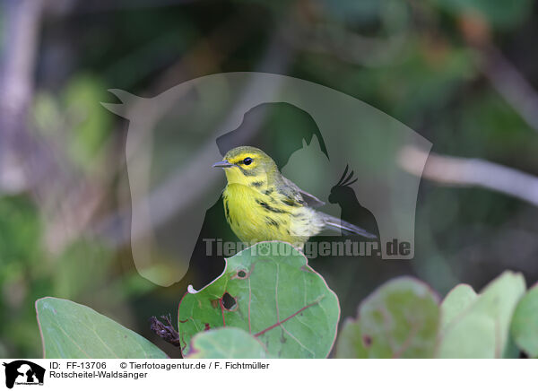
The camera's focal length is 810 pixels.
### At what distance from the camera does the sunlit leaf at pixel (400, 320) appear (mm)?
Its depth is about 523 millimeters.

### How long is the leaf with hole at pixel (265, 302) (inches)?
Around 4.2 inches long.

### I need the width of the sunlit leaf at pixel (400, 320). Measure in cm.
roughly 6.1 centimeters

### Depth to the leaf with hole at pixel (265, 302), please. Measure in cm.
Approximately 55.8 centimeters.

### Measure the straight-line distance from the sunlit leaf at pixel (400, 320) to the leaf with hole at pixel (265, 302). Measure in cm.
9.4 centimeters

